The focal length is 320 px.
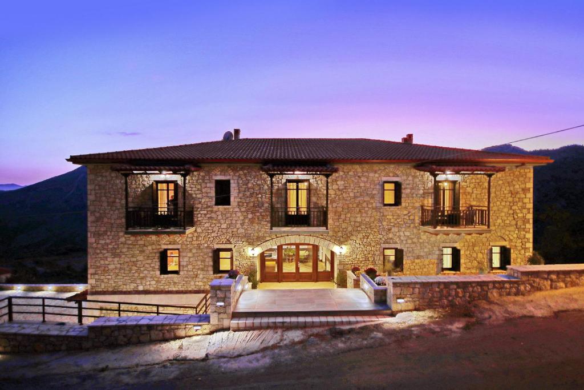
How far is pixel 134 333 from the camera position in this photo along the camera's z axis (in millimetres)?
9133

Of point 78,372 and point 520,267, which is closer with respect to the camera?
point 78,372

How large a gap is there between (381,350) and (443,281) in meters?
3.47

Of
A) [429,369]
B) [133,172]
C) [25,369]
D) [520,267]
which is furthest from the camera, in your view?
[133,172]

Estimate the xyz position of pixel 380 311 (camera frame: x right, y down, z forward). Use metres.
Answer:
(2.67, 3.53, 9.77)

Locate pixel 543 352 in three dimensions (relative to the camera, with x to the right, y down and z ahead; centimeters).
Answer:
(550, 343, 705)

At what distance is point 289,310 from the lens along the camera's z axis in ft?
32.2

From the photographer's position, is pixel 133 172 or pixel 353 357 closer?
pixel 353 357

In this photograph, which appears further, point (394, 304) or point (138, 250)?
point (138, 250)

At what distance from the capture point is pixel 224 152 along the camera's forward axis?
14258 millimetres

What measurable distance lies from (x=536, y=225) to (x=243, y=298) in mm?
30557

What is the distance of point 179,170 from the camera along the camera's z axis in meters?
12.9

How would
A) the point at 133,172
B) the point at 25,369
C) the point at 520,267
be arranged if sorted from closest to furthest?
the point at 25,369, the point at 520,267, the point at 133,172

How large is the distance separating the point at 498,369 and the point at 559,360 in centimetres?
142

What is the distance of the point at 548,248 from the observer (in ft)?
53.6

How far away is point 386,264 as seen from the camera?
14109 mm

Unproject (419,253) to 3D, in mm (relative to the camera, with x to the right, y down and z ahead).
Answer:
(5573, 2544, 14086)

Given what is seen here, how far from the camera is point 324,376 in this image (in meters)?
6.58

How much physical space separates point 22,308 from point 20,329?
14.2 feet

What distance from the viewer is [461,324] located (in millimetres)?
8531

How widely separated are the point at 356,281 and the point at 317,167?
472cm

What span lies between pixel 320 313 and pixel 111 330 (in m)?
6.04

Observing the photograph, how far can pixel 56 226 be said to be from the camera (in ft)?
173
